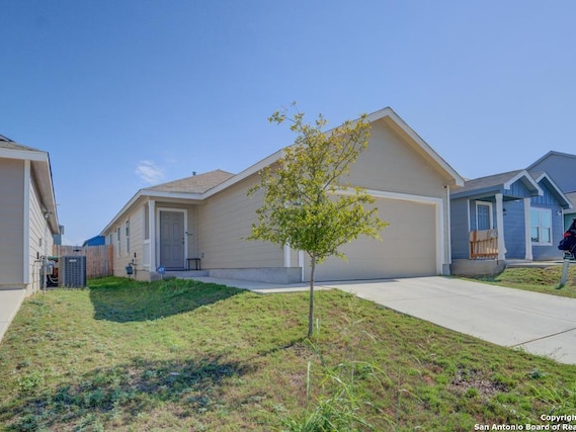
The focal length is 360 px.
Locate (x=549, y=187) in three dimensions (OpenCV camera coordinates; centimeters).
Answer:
(1249, -136, 1728)

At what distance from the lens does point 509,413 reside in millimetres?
3159

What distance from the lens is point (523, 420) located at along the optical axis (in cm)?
306

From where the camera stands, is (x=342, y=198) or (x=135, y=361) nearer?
(x=135, y=361)

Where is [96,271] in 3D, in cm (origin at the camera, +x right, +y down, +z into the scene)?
(-1054, 306, 1934)

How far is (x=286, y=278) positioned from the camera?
28.6ft

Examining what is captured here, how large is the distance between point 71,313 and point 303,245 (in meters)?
4.61

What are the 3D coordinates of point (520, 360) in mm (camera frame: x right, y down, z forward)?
(2660, 1655, 4122)

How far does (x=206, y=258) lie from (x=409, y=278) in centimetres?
723

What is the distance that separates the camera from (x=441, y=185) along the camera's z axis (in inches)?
473

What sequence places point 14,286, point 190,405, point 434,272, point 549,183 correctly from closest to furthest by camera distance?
point 190,405, point 14,286, point 434,272, point 549,183

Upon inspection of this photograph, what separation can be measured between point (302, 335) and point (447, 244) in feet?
27.9

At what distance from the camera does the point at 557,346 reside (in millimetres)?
4627

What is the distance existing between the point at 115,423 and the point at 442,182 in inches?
460

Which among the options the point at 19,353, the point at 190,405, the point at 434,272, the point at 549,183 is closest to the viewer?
the point at 190,405

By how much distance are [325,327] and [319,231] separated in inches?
58.6

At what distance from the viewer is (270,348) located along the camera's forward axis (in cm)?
455

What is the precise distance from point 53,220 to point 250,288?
12.8 m

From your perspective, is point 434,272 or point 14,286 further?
point 434,272

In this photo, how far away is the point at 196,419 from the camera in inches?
115

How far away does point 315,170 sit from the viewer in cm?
502

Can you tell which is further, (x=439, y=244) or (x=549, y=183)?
(x=549, y=183)

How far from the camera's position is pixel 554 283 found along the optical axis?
9769 millimetres
